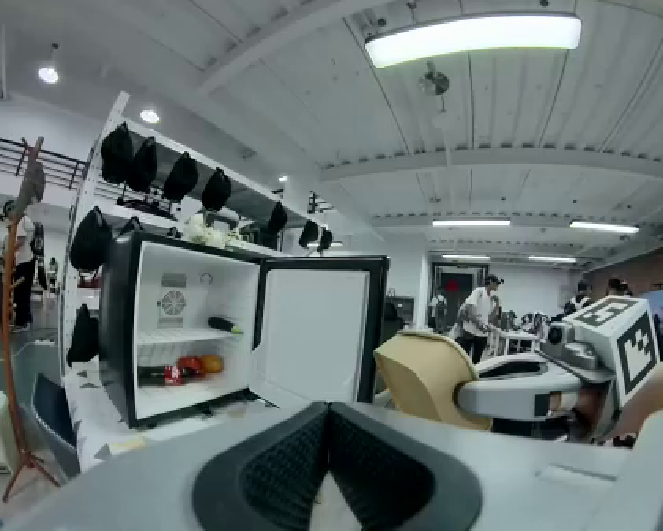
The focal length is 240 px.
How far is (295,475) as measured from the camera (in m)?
0.070

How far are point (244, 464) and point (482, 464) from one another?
0.226 ft

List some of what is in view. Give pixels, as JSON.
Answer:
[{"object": "fridge", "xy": [178, 347]}]

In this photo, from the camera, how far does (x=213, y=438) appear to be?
0.214 feet

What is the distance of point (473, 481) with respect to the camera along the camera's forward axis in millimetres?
41

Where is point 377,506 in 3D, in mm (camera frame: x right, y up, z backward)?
(17, -87, -61)

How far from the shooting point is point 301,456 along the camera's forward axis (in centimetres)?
7.4

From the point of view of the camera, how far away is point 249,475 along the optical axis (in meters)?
0.053

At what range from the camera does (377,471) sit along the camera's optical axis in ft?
0.210

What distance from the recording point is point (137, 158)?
1.563m

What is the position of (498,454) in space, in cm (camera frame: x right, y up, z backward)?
(4.9, -5.4, -4.8)

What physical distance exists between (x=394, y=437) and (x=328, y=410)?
3.5 centimetres

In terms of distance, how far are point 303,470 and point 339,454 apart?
0.018m

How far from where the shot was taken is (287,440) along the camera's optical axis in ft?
0.230

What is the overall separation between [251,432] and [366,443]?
42 millimetres
